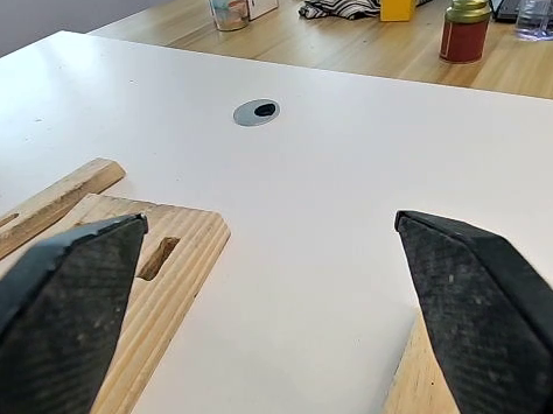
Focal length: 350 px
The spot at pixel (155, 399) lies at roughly 201 mm from the camera.
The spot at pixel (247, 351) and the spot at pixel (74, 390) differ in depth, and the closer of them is the spot at pixel (74, 390).
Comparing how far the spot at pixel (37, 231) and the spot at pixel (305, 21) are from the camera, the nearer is the spot at pixel (37, 231).
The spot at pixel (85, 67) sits 651 mm from the camera.
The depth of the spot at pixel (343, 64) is 518 mm.
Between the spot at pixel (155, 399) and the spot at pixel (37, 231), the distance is 213 mm.
